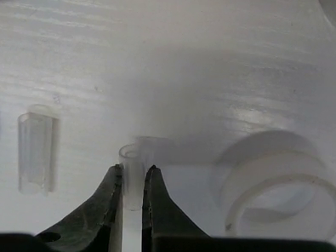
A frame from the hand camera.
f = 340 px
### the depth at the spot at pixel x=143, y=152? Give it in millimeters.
The spot at pixel x=143, y=152 sits about 155 mm away.

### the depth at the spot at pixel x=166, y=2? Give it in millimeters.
The spot at pixel x=166, y=2 sits about 125 mm away.

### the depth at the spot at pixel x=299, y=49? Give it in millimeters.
The spot at pixel x=299, y=49 sits about 133 mm away.

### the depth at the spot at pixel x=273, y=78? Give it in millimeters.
The spot at pixel x=273, y=78 sits about 138 mm away.

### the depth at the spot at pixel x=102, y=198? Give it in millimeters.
The spot at pixel x=102, y=198 sits about 102 mm away.

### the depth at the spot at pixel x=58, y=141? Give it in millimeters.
The spot at pixel x=58, y=141 sits about 153 mm away.

